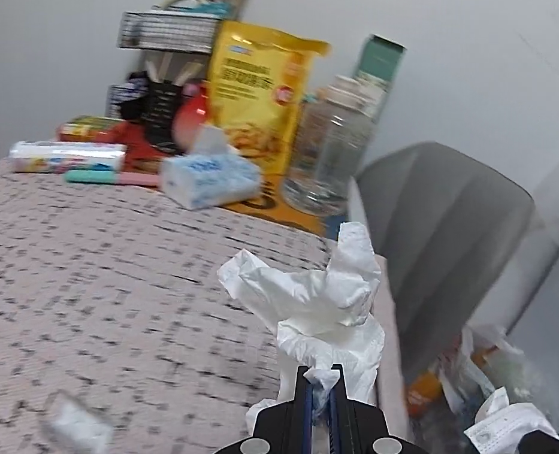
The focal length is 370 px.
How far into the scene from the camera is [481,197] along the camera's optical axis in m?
0.723

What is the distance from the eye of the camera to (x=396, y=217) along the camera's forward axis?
893 mm

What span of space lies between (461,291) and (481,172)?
312mm

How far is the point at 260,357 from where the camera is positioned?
30.0 centimetres

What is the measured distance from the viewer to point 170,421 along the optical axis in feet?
0.726

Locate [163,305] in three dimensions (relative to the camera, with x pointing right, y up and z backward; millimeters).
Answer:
(-109, -69, -326)

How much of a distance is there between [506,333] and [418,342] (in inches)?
25.48

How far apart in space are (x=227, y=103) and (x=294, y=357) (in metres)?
0.602

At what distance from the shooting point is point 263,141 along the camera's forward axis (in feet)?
2.222

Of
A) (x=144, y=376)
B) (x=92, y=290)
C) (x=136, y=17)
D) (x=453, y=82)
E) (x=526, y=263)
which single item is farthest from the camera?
(x=526, y=263)

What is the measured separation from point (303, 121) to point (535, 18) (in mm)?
782

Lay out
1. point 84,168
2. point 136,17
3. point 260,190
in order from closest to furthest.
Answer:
point 84,168 < point 260,190 < point 136,17

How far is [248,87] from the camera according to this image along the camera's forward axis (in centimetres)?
64.5

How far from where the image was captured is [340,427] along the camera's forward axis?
80 millimetres

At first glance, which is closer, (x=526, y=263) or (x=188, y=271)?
(x=188, y=271)

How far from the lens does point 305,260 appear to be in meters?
0.465

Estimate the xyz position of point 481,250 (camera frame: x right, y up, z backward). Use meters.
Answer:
(0.392, -0.036, -0.644)

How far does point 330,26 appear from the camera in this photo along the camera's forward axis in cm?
83.9

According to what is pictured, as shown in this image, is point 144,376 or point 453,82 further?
point 453,82

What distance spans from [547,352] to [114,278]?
1.150 metres

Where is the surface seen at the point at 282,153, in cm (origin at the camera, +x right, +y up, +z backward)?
(0.4, 14.4, -71.2)

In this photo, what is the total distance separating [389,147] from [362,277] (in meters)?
0.887

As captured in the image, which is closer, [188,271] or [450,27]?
[188,271]
